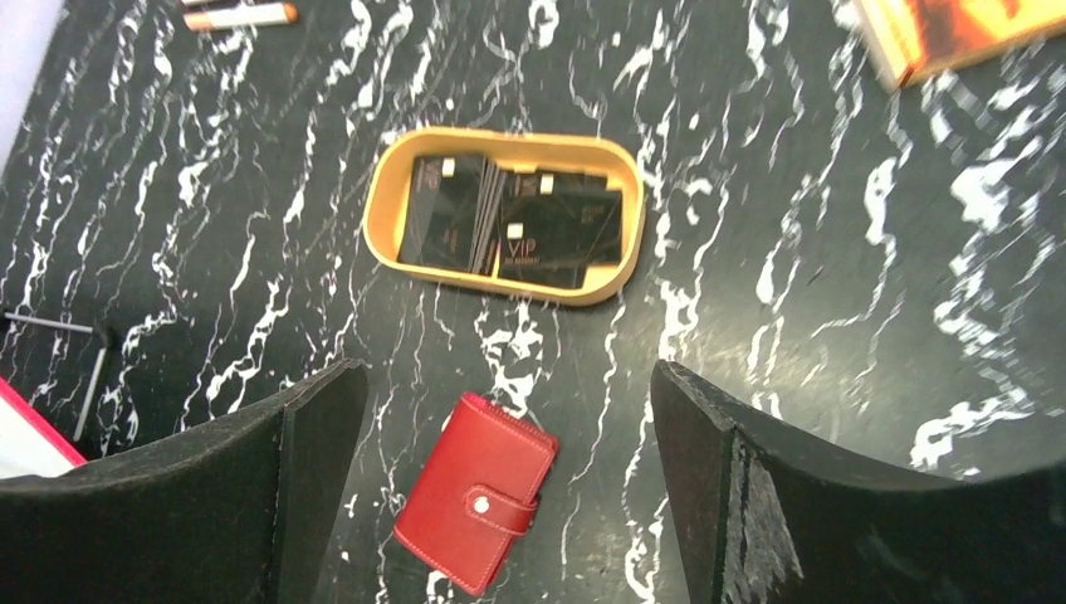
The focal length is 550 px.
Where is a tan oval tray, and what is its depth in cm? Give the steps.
Pixel: (523, 151)
Edges: (492, 291), (518, 134)
Span in pixels = √((518 - 492)² + (291 - 134)²) = 159 px
True span ≈ 10.9 cm
Distance = focal length · true span / span in pixels = 550 · 10.9 / 159 = 37.7 cm
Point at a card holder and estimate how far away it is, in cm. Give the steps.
Pixel: (468, 512)
Edges: (438, 569), (517, 419)
Span in pixels = √((517 - 438)² + (569 - 419)²) = 170 px
True span ≈ 10.8 cm
Distance = focal length · true span / span in pixels = 550 · 10.8 / 170 = 34.9 cm
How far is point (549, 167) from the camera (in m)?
0.387
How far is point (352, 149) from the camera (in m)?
0.450
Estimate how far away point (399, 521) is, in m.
0.362
